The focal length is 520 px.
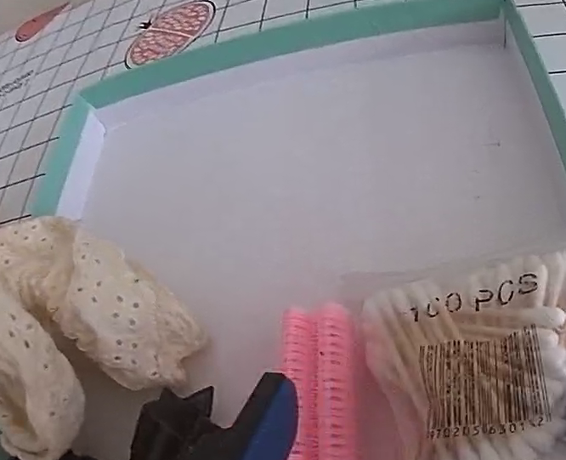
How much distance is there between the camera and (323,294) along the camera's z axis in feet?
0.606

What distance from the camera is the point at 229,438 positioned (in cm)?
9.0

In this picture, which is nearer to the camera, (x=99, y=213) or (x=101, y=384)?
(x=101, y=384)

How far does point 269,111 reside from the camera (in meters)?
0.244

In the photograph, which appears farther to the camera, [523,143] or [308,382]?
[523,143]

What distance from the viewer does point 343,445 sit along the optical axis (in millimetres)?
137

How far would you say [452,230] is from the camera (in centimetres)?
18.1

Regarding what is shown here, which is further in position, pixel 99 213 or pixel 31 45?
pixel 31 45

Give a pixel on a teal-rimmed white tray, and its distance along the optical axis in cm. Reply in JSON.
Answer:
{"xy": [418, 127], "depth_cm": 21.1}

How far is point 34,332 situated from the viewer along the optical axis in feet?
0.454

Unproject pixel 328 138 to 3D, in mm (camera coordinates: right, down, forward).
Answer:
(19, -39, 223)

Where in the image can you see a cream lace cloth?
[70,317]

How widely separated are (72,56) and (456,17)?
0.287 m

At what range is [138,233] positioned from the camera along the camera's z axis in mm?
233

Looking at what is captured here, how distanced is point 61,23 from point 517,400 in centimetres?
45.7

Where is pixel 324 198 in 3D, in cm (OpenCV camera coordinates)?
(1.6, -1.2, 20.7)

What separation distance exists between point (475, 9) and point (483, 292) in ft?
0.503

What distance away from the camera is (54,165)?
24.1 cm
